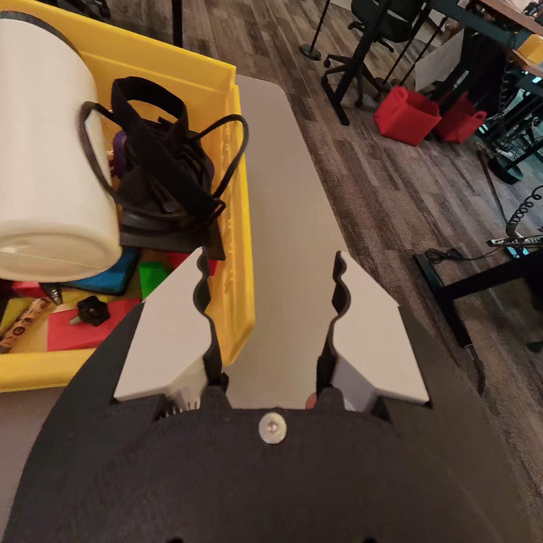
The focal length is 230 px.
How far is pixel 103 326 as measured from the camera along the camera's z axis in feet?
0.58

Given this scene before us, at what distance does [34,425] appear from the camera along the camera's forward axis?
15.6 cm

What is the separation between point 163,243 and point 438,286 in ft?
5.16

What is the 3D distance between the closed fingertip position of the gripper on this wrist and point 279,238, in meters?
0.14

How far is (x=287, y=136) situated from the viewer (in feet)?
1.29

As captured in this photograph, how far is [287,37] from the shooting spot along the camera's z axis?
7.740 ft

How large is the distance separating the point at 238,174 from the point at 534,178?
167.92 inches

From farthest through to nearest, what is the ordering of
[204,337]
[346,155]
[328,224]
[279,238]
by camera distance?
[346,155]
[328,224]
[279,238]
[204,337]

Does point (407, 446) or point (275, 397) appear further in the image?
point (275, 397)

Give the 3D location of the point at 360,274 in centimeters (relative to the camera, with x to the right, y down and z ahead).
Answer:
(4.2, 0.1, 10.6)

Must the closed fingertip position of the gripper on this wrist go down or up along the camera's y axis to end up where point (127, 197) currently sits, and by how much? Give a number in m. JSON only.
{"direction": "up", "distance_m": 0.042}

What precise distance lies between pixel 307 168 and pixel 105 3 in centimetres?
222.8

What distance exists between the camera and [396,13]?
74.11 inches

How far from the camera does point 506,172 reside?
237.9 cm

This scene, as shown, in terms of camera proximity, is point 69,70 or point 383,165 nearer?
point 69,70

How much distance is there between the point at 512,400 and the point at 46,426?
1.83 meters

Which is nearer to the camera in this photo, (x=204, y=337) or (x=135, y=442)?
(x=135, y=442)

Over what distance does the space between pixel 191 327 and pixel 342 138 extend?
210.3cm

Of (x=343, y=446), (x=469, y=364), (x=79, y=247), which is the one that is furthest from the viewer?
(x=469, y=364)

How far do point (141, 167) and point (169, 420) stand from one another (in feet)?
0.61

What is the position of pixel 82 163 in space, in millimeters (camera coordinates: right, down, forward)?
(-122, -70, 147)

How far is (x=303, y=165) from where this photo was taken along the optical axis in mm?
370

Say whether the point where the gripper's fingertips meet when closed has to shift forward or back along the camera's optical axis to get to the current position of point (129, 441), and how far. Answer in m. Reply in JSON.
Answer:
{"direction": "back", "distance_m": 0.105}

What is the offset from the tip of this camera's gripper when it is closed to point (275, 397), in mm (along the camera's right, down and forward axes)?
(3, 131, 57)

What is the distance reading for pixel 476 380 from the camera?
1.17 meters

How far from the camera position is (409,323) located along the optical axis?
0.08m

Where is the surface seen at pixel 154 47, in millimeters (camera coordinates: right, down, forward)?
(-113, -217, 221)
